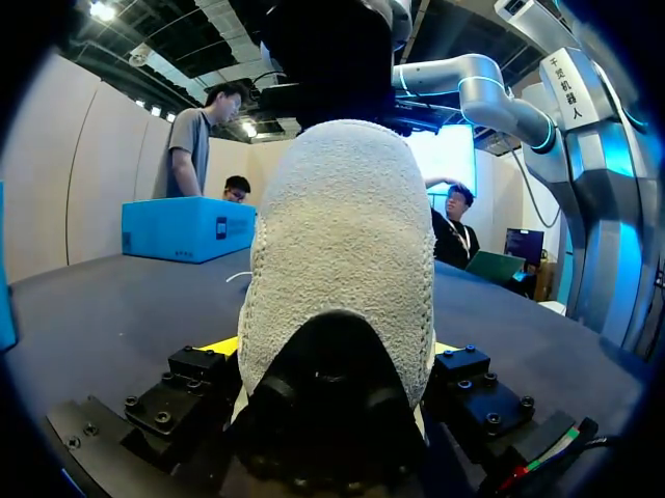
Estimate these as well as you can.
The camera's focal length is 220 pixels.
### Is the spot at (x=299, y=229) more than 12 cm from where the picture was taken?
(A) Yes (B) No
(B) No

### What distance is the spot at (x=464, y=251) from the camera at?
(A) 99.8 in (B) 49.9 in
(B) 49.9 in

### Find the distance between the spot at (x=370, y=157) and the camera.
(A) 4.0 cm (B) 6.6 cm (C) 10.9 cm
(B) 6.6 cm

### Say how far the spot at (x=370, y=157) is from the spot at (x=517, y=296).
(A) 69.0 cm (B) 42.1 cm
(B) 42.1 cm

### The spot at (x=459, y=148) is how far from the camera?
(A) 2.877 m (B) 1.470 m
(B) 1.470 m

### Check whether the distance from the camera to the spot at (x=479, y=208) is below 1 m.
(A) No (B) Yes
(A) No

